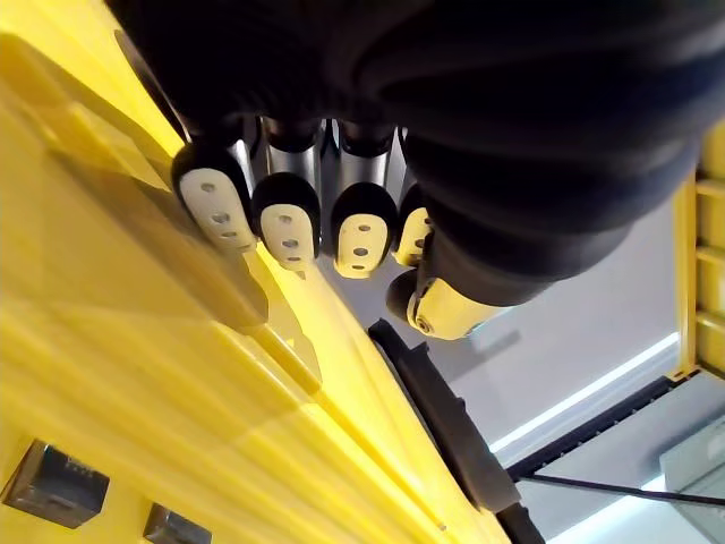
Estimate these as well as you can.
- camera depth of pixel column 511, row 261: 6.7 centimeters
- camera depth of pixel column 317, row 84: 6.2 centimeters
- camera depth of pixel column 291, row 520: 10.5 centimeters
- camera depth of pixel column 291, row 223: 9.8 centimeters
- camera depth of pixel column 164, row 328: 7.7 centimeters
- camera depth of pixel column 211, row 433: 9.6 centimeters
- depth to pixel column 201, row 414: 9.3 centimeters
